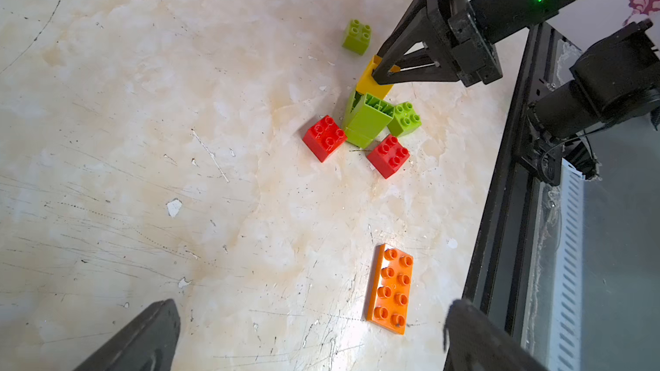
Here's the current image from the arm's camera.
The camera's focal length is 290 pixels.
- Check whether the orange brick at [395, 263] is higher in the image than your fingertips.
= yes
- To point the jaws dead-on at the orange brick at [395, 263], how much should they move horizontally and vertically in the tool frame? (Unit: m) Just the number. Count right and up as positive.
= (0.081, -0.116)
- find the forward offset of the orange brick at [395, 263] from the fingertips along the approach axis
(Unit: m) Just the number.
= 0.134
